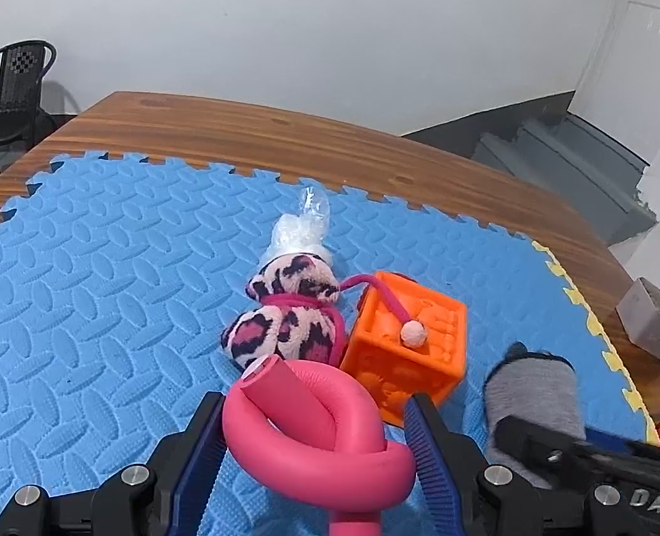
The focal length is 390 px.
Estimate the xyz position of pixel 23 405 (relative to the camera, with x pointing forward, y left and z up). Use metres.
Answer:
(0.135, 0.149, -0.063)

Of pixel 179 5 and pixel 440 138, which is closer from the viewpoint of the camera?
pixel 179 5

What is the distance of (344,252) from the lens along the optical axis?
30.2 cm

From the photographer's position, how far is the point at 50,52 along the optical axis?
4.044 feet

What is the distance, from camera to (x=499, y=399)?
190 millimetres

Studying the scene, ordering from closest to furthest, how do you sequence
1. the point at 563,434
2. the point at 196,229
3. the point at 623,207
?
the point at 563,434 < the point at 196,229 < the point at 623,207

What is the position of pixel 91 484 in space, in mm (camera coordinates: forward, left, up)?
(121, 101, -90)

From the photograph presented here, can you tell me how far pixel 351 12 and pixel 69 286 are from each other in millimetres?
1765

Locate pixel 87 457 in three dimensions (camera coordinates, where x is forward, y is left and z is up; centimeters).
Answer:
(13.0, 10.7, -8.2)

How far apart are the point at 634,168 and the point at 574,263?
1.40 meters

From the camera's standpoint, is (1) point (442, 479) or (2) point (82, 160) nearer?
(1) point (442, 479)

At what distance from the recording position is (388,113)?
5.979 ft

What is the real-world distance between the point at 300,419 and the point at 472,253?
0.31m

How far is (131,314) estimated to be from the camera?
7.92 inches

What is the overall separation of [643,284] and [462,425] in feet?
1.34

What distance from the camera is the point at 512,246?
16.25 inches

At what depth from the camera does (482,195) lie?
0.58 meters

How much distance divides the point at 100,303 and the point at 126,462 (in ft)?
0.34

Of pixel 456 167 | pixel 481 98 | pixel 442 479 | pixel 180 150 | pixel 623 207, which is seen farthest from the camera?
pixel 481 98

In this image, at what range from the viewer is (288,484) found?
8.5 centimetres

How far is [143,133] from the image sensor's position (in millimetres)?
442

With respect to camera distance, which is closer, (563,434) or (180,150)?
(563,434)

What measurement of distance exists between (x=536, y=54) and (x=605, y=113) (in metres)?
0.47
